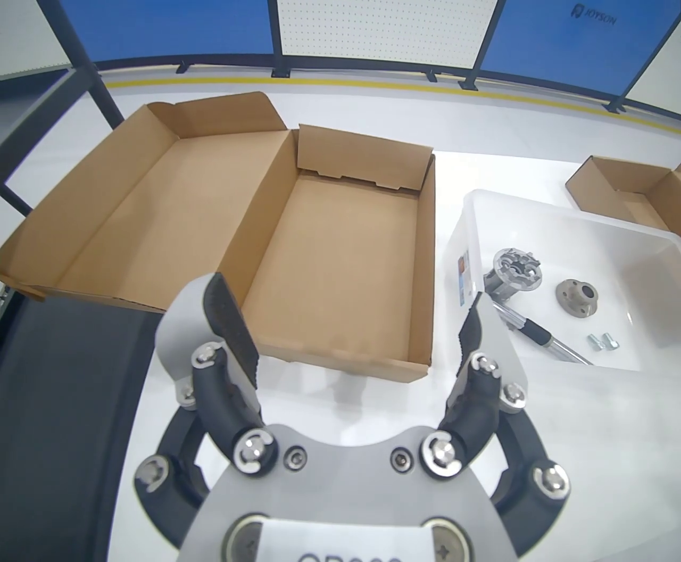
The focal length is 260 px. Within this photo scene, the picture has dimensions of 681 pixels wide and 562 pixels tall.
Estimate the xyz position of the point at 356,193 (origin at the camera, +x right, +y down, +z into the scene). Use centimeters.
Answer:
(2.7, -14.0, 39.9)

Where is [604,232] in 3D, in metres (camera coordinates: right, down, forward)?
(0.325, -0.062, 0.290)

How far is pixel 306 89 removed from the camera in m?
1.55

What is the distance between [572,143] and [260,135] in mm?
2131

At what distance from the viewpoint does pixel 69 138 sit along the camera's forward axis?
122.5 cm

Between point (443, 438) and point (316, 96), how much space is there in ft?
6.19

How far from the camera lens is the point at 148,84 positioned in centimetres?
148.2

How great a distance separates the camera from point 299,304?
30.8 centimetres

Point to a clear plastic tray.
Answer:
(628, 249)

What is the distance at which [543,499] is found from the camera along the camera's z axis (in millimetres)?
59

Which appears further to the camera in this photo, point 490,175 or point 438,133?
point 438,133

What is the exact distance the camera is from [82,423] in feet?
0.77

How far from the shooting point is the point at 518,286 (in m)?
0.29

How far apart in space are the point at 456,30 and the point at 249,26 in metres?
1.26

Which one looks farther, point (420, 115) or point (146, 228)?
point (420, 115)

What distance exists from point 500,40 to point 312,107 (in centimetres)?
134.5

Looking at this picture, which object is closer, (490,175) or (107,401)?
(107,401)

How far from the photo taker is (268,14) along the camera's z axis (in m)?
1.34
